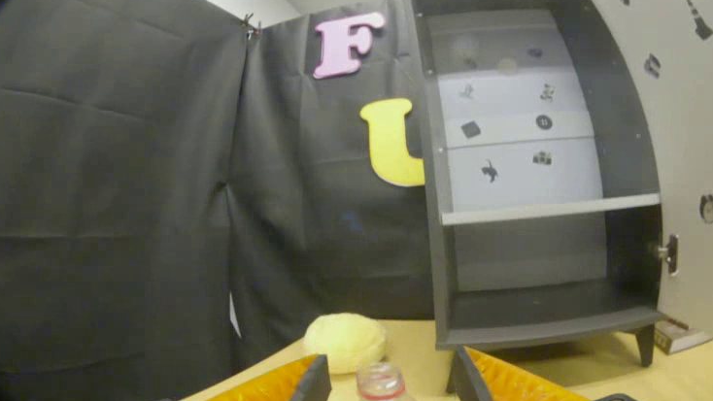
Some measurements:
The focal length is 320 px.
Ranking the dark grey cabinet at (539, 148) and the point at (303, 111) by distance from the camera, which comes out farther? Tell me briefly.
It would be the point at (303, 111).
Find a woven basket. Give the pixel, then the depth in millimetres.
I can't see the woven basket here.
